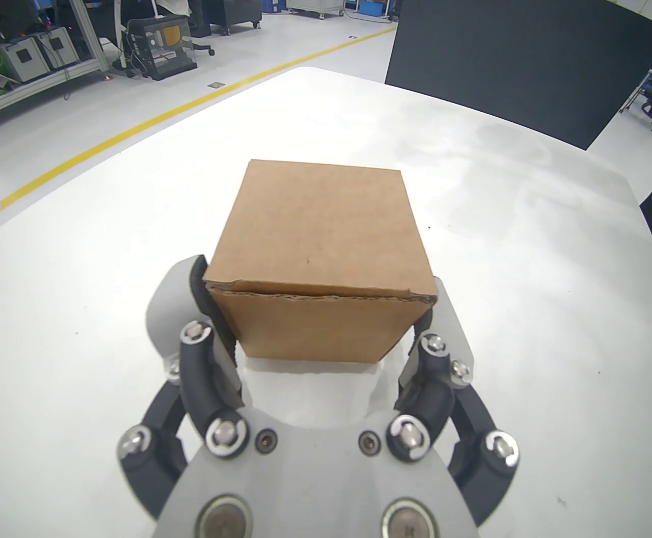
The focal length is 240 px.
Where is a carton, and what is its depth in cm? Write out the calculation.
Location: (321, 254)
Endpoints: (213, 256), (431, 269)
Size in pixels = sqrt((431 - 213)**2 + (269 - 256)**2) = 218 px
Actual size ~ 8.4 cm
Distance = focal length * actual size / size in pixels = 240 * 8.4 / 218 = 9.2 cm
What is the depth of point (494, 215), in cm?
24.4
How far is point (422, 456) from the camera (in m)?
0.05
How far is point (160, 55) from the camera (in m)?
2.02
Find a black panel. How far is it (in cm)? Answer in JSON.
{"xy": [509, 61], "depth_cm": 67.8}
